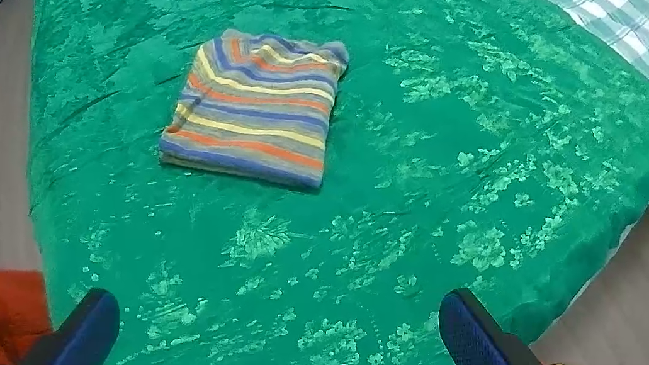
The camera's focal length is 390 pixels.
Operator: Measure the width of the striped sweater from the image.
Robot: My estimate is 18.6 cm.
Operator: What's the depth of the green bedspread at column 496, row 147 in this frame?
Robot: About 45.7 cm from the camera.
